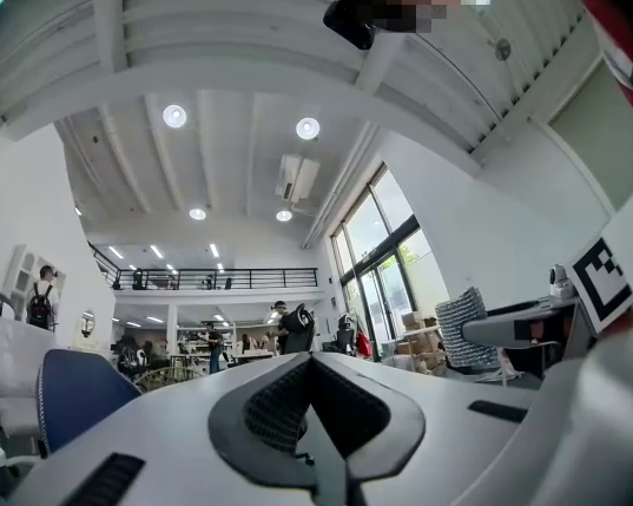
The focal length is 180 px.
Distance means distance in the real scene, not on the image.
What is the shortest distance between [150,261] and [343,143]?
20.136ft

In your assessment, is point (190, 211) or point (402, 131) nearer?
point (402, 131)

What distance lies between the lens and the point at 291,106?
289.6 cm

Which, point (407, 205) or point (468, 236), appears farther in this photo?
point (407, 205)

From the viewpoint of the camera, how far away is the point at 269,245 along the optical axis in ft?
18.55

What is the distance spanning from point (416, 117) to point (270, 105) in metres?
2.82

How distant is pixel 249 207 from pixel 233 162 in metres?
1.47

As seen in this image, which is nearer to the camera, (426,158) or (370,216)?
(426,158)

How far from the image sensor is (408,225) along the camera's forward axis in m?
3.18

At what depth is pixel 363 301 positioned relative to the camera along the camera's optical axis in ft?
14.70

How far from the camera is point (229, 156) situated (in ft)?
11.99

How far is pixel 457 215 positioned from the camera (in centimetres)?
212.4

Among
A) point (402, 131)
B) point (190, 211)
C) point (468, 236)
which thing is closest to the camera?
point (402, 131)

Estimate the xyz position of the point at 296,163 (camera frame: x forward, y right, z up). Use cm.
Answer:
(399.9, -45.9, 214.0)

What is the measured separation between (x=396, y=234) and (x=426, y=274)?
98.2 centimetres

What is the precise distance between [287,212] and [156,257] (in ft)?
13.88

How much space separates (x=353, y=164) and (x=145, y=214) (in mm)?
5963

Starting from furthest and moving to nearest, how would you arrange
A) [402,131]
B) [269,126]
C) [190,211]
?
1. [190,211]
2. [269,126]
3. [402,131]

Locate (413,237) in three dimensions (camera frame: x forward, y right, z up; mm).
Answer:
(3190, 1839, 306)

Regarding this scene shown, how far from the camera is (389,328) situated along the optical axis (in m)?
3.66

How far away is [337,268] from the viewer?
5.51 meters

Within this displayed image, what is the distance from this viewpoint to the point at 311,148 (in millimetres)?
3722

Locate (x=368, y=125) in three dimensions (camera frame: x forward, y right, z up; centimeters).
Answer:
(282.3, 95.0, 230.7)
